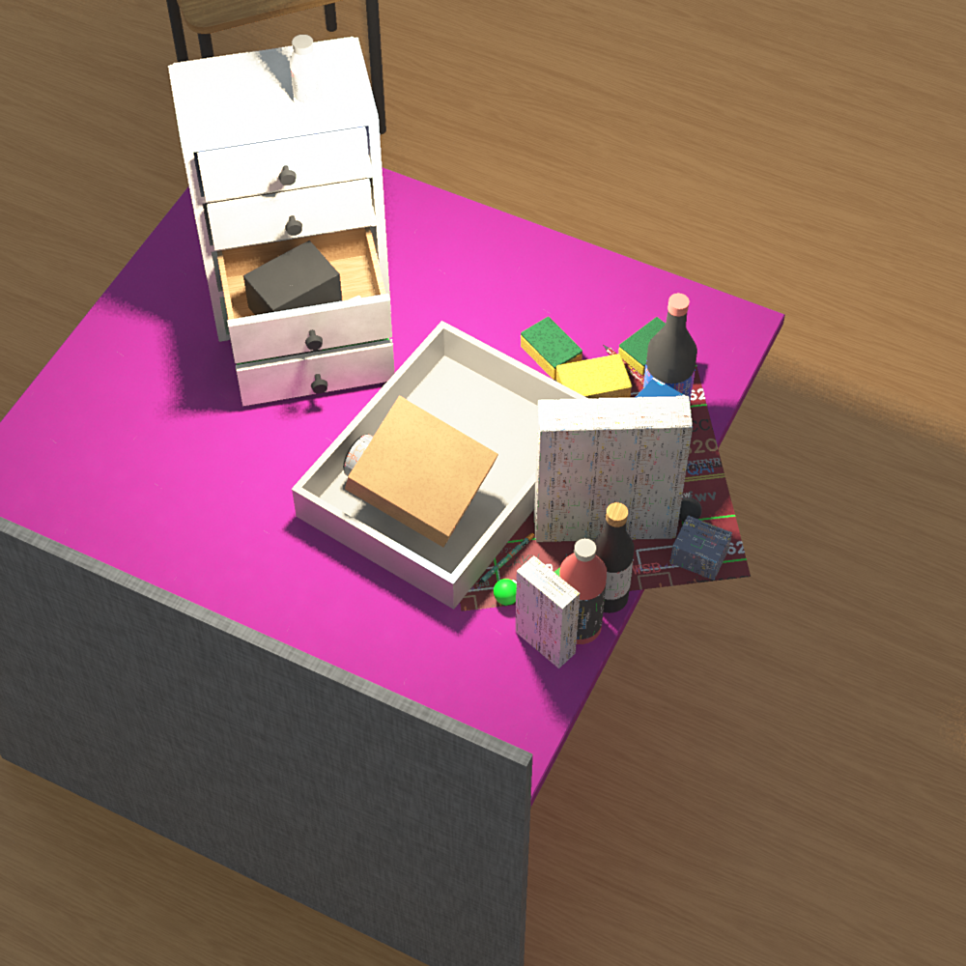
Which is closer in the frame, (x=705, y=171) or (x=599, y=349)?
(x=599, y=349)

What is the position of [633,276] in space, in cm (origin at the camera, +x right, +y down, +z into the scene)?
(25.7, -35.2, 318.0)

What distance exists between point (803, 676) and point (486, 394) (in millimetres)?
979

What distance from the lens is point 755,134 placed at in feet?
14.506

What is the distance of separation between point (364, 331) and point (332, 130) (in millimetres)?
315

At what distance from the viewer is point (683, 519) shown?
9.425 feet

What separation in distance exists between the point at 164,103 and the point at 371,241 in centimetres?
171.8

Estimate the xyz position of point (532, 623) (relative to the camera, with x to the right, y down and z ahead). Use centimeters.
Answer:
(7.3, 20.5, 271.7)

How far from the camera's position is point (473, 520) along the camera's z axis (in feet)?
9.498

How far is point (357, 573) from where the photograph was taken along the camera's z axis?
2.844 m

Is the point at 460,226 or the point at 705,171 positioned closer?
the point at 460,226

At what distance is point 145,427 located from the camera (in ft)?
9.850

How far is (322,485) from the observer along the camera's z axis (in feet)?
9.537

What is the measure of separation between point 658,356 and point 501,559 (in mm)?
390

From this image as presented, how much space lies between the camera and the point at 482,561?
2.816 meters

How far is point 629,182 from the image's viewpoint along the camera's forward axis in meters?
4.336
